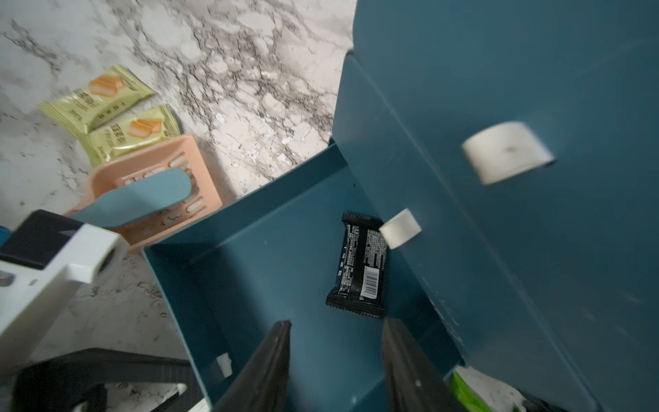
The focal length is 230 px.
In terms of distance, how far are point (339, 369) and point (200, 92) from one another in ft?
1.059

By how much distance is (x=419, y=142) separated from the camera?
0.349ft

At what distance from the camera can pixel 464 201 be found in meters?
0.098

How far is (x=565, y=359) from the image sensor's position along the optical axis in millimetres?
86

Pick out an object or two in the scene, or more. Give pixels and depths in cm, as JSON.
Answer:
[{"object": "peach dustpan", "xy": [141, 163], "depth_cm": 23.0}, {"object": "teal brush", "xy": [141, 196], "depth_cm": 20.9}]

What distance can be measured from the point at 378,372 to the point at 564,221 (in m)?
0.195

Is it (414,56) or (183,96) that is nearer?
(414,56)

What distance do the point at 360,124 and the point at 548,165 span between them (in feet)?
0.325

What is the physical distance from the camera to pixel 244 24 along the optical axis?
0.332 meters

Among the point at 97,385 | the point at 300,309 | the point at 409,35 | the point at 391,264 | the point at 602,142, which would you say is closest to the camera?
the point at 602,142

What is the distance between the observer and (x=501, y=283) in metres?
0.097

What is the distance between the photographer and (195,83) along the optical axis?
0.285m

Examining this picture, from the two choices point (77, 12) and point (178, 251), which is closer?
point (178, 251)

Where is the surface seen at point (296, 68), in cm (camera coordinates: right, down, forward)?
(-4.8, -17.6, 31.8)

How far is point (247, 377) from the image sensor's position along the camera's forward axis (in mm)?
66

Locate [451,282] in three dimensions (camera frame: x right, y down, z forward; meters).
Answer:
(0.067, 0.040, 0.128)

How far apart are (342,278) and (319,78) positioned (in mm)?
250

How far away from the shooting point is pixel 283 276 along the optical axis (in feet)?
0.726
